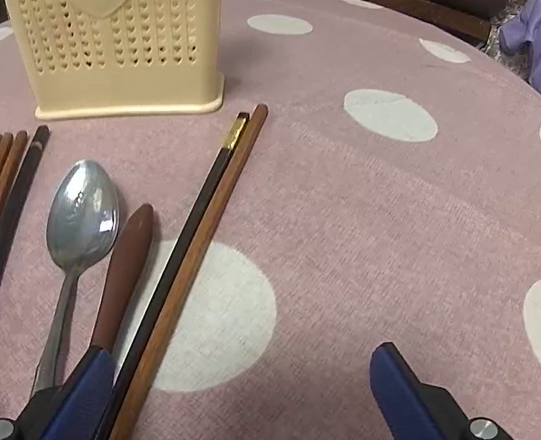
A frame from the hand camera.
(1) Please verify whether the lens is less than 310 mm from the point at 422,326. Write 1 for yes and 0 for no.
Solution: 1
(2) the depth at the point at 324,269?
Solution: 168 mm
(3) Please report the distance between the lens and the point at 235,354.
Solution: 138 mm
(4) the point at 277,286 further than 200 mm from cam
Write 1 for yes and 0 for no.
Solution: 0
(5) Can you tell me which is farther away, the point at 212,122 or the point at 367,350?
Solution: The point at 212,122
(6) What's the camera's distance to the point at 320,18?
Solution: 419 mm
